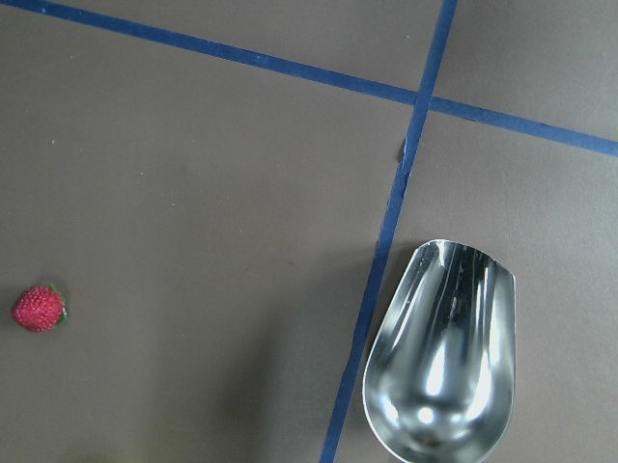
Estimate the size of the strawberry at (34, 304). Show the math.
True size ~ 3.2 cm
Edge pixels: (24, 292), (54, 327)
Apparent size = sqrt((54 - 24)**2 + (327 - 292)**2) = 46 px
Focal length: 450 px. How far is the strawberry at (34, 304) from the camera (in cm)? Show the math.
Depth = focal length * true size / apparent size = 450 * 3.2 / 46 = 31.3 cm
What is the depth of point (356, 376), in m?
0.328
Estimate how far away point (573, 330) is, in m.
0.321
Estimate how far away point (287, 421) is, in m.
0.331
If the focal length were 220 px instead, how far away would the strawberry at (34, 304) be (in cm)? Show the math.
Depth = focal length * true size / apparent size = 220 * 3.2 / 46 = 15.3 cm
